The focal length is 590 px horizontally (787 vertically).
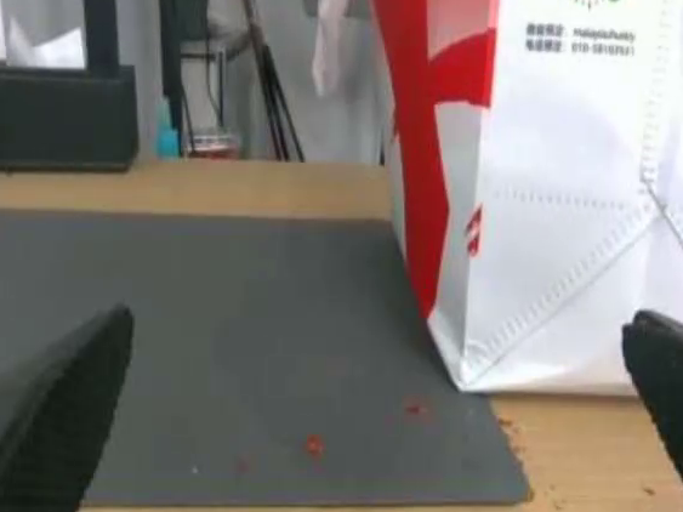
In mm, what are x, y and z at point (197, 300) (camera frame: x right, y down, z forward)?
(-110, 26, 447)

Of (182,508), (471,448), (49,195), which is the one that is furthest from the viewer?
(49,195)

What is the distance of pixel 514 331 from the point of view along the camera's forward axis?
345 mm

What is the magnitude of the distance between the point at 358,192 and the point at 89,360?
0.670 meters

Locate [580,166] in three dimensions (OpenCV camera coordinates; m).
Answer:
(0.129, -0.035, 0.324)

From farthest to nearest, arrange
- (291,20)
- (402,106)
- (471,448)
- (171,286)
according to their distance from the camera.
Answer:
1. (291,20)
2. (171,286)
3. (402,106)
4. (471,448)

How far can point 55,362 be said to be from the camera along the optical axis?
0.307ft

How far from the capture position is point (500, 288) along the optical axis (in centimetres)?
34.1

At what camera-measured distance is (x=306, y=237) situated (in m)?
0.595

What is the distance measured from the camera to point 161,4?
137.3 centimetres

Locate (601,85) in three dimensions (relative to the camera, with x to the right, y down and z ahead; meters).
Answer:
(0.136, -0.066, 0.316)

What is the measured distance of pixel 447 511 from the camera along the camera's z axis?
0.270 m

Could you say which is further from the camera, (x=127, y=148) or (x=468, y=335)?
(x=127, y=148)

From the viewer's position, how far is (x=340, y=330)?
1.382 feet

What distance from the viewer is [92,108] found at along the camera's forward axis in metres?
0.753

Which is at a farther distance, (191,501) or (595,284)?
(595,284)

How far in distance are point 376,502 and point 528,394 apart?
0.137m

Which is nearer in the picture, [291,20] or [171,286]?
[171,286]

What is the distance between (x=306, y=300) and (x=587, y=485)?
0.769ft

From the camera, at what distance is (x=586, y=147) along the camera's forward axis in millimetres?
322

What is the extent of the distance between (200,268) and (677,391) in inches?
17.35

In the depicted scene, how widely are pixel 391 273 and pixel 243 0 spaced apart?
91.45 inches

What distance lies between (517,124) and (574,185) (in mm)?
40
